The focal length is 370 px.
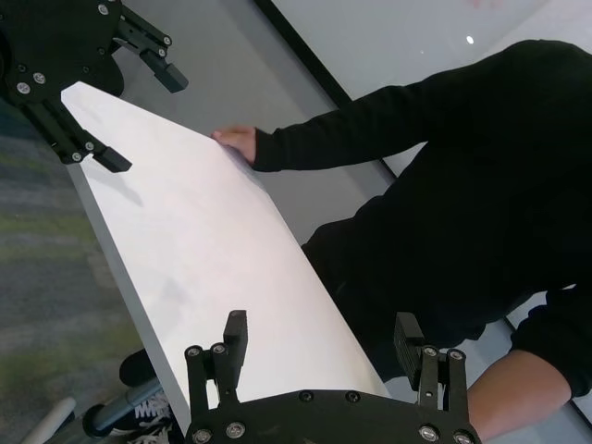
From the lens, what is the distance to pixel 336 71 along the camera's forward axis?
4.644 ft

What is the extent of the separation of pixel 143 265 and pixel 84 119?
0.18m

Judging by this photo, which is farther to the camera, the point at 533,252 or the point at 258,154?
the point at 258,154

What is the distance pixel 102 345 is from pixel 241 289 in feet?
3.14

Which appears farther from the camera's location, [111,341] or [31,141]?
[31,141]

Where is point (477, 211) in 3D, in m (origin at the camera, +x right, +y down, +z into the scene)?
(0.311, -0.022, 0.621)

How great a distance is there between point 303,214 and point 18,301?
0.96 meters

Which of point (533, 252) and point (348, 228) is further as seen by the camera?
point (348, 228)

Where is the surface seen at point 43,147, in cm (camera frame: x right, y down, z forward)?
(-103.5, -31.3, 147.9)

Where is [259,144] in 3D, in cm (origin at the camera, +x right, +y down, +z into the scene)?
(-7.0, -15.1, 69.8)

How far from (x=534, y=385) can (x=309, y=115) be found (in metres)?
1.20

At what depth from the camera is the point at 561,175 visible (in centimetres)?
54.5

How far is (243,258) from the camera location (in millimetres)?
466

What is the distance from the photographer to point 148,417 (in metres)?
1.04

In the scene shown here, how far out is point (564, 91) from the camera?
1.803 feet

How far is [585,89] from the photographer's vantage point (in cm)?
53.7

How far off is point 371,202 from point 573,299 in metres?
0.41

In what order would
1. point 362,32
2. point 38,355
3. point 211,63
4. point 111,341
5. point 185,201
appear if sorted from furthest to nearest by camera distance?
point 211,63 > point 362,32 > point 111,341 > point 38,355 > point 185,201

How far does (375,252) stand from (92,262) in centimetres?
106.7

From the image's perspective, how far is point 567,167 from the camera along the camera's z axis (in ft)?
1.77

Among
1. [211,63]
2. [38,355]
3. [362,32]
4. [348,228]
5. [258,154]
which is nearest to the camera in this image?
[258,154]

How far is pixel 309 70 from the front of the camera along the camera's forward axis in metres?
1.46

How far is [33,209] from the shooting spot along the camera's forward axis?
1.26 metres
